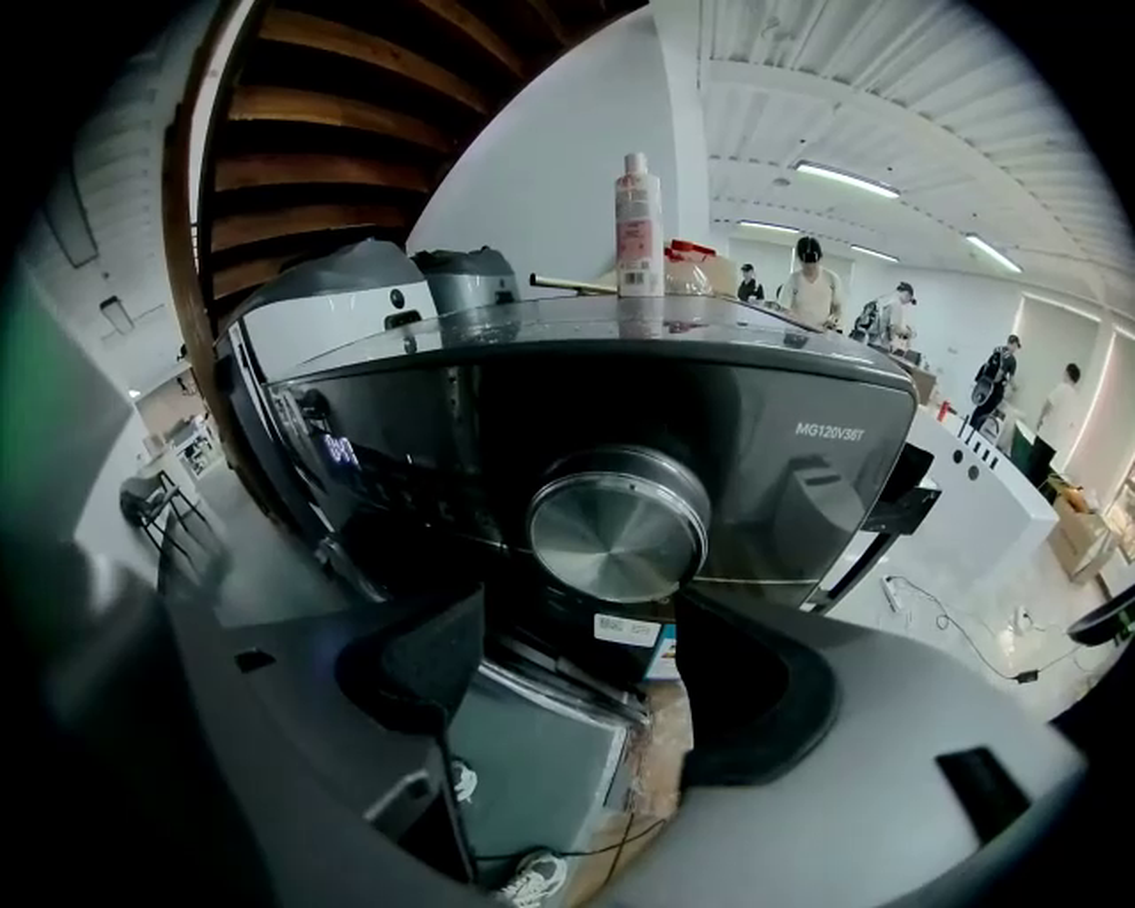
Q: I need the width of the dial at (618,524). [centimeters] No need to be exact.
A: roughly 6 cm
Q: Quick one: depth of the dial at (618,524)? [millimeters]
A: About 81 mm from the camera.
